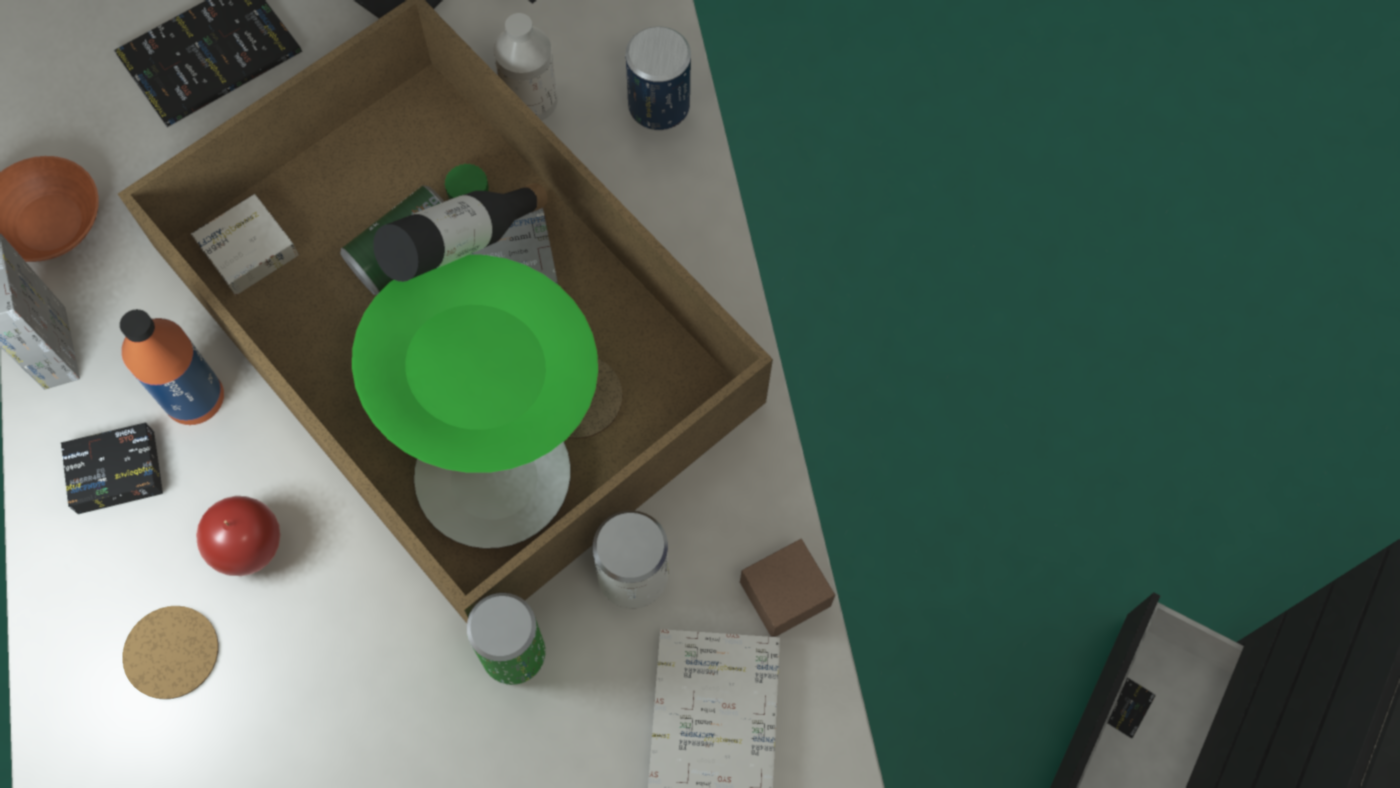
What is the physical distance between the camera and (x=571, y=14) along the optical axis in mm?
1822

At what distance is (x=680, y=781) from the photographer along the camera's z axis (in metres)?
1.460

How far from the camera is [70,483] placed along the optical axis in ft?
5.091

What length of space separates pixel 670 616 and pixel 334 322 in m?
0.503

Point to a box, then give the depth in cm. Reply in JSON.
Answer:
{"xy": [245, 244], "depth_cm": 165.8}

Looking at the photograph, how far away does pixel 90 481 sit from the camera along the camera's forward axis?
155.3 centimetres

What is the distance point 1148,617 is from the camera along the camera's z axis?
7.660 ft

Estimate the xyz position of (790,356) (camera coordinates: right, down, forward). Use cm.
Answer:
(16.3, -6.8, 267.5)

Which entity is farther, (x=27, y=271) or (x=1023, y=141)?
(x=1023, y=141)

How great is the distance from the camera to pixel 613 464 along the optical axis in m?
1.598

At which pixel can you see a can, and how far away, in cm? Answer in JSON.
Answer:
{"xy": [506, 638], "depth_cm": 140.4}

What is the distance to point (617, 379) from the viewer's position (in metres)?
1.631

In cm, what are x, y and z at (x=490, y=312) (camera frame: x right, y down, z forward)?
(-22.2, -8.6, 156.8)

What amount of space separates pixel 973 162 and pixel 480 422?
1.590 meters

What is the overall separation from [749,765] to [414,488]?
45.9 cm

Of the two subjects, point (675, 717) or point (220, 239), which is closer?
point (675, 717)

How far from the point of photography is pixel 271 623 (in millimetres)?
1529

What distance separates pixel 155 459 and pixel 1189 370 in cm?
183.4

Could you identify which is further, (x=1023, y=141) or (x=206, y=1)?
(x=1023, y=141)
